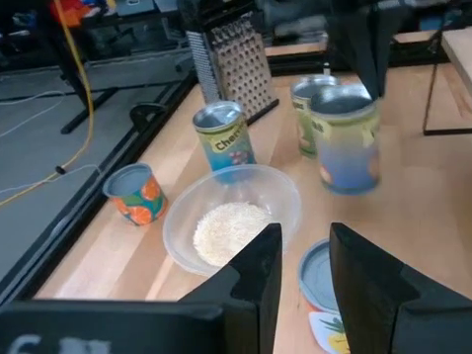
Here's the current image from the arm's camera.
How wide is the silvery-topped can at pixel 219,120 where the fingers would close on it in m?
0.063m
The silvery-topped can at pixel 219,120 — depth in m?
0.428m
